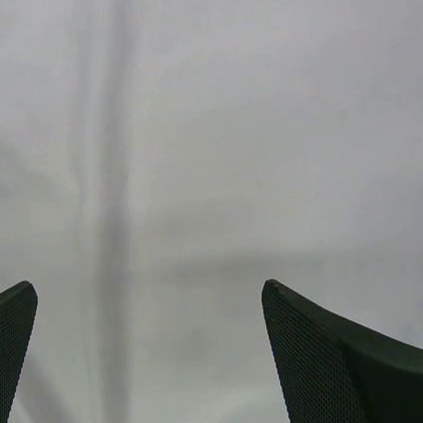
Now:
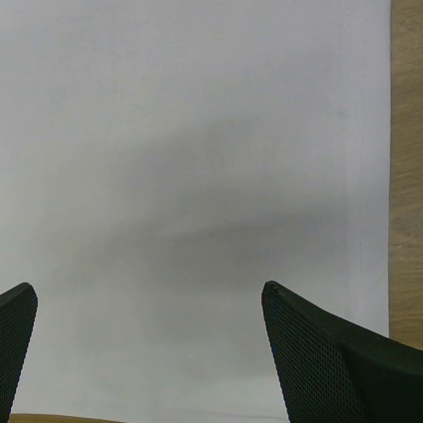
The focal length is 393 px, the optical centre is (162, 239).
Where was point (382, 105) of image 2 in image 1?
out of view
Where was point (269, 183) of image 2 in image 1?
out of view
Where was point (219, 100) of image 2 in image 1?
[398, 221]
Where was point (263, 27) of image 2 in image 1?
out of view
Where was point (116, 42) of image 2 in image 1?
[314, 168]
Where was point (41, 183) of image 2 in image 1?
[224, 270]
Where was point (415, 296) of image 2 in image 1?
out of view
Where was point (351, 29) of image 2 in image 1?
out of view
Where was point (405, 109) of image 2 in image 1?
out of view
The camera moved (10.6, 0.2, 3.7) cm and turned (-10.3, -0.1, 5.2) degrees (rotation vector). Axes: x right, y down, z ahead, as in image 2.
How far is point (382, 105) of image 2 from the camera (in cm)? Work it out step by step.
Same point in image 1: out of view, so can't triangulate
Depth ≈ 16.4 cm
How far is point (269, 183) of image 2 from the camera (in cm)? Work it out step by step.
Same point in image 1: out of view, so can't triangulate
Depth ≈ 18.4 cm
